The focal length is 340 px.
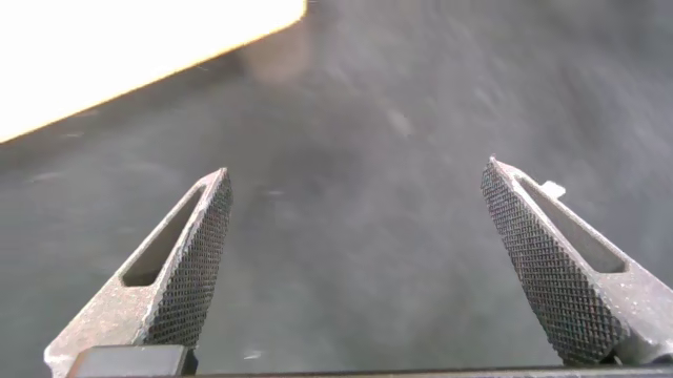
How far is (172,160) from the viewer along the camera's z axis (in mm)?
246

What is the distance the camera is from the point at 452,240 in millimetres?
282

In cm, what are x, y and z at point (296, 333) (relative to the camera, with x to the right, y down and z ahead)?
(-2.4, 10.4, 24.1)

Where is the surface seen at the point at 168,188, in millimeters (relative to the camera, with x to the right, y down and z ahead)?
(-115, 1, 241)

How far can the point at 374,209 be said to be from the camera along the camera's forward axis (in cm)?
27.3

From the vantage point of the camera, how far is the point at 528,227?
9.6 centimetres

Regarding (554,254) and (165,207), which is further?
(165,207)

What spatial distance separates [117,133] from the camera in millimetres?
241

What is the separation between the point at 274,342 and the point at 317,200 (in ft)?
0.350

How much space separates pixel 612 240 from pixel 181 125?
40.1 centimetres

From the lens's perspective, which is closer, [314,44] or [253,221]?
[253,221]

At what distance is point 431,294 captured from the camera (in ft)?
0.883

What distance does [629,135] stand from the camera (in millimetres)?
357

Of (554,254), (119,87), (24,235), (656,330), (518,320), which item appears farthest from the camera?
(518,320)

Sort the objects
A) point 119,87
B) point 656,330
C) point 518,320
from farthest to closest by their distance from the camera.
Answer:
point 518,320 > point 119,87 > point 656,330

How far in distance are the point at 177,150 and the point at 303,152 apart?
93 mm

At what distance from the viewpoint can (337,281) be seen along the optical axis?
0.835 feet

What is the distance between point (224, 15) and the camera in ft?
0.881

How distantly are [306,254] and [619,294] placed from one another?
0.201 metres

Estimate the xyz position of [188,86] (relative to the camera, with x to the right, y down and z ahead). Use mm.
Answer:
(-108, -78, 260)

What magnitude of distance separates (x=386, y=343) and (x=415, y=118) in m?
0.186

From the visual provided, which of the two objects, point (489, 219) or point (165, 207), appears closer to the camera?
point (165, 207)

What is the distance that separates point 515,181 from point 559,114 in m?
0.300
